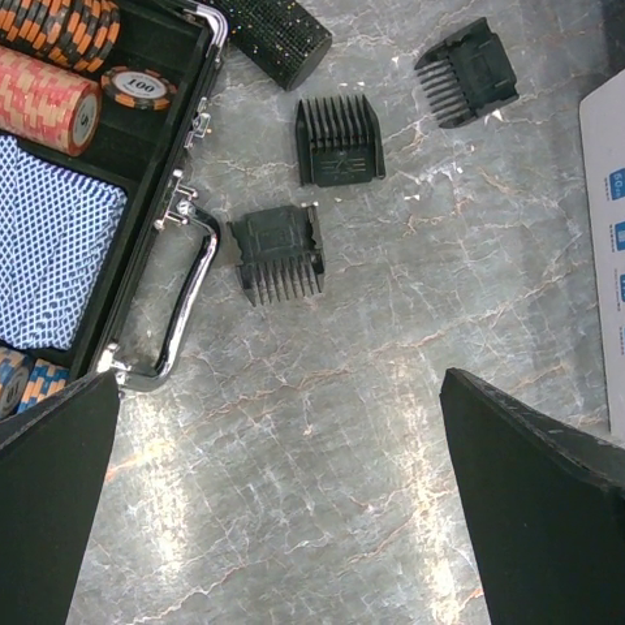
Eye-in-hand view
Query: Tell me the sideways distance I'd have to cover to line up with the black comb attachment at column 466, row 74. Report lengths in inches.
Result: 4.3 in right
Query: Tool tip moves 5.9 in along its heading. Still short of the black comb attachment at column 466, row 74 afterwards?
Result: Yep
